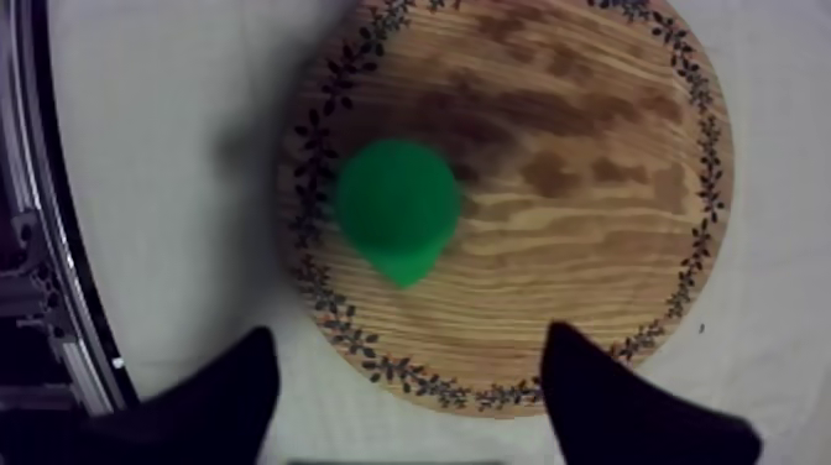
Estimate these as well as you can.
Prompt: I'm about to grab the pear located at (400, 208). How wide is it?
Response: 60 mm

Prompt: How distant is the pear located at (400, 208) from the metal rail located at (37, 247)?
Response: About 238 mm.

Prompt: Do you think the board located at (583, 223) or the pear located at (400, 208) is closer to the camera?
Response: Looks like the pear.

